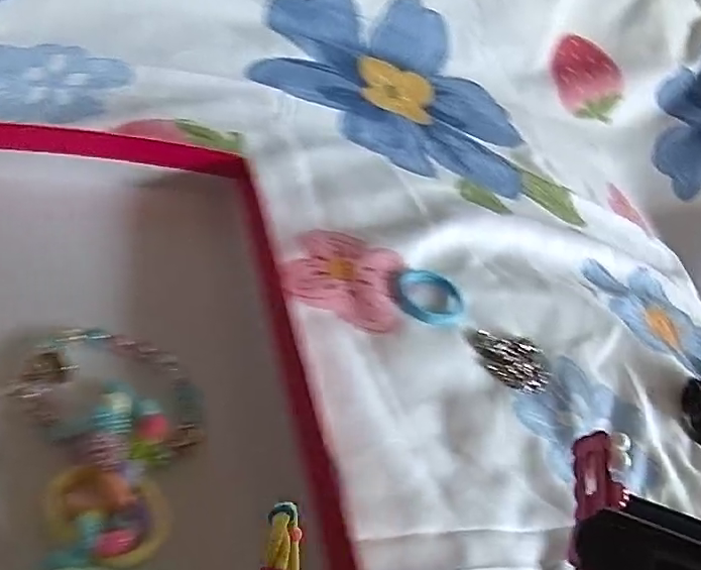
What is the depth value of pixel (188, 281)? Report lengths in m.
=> 0.285 m
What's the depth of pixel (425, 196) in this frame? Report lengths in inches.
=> 19.0 in
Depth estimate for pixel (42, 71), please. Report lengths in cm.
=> 42.9 cm
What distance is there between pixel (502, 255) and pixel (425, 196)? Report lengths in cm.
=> 7.4 cm
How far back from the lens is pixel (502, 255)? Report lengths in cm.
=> 46.5 cm
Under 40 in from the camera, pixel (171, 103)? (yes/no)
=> Yes
